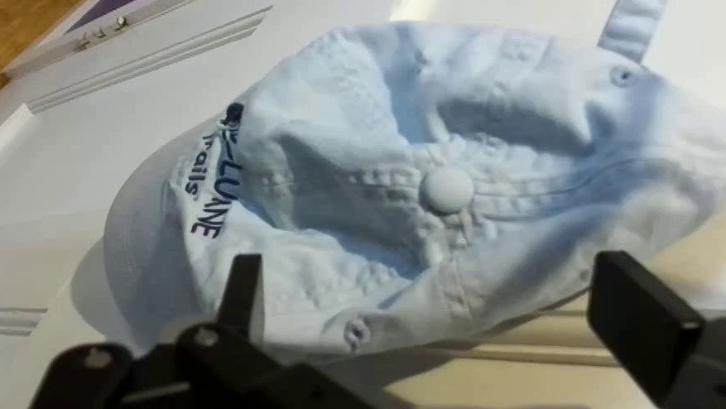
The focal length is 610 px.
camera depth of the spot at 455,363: 24 centimeters
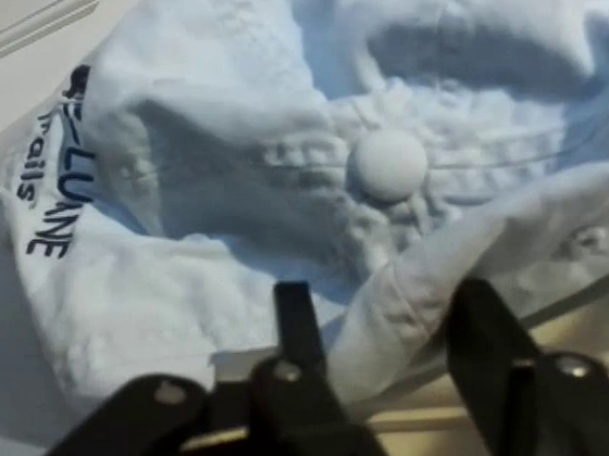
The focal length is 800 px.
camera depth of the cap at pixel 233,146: 19 centimeters
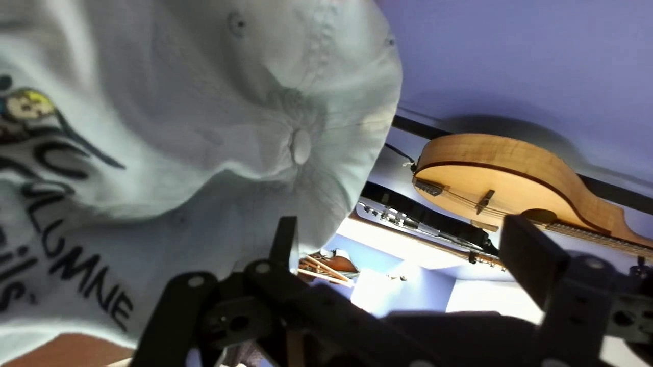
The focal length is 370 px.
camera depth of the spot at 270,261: 12 centimeters
